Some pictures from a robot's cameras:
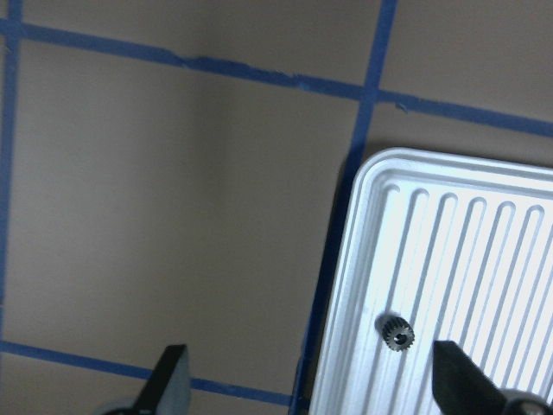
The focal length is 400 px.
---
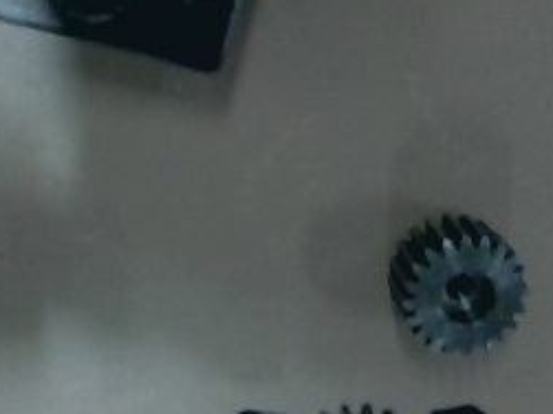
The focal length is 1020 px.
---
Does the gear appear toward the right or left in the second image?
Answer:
right
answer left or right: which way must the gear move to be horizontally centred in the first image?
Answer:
left
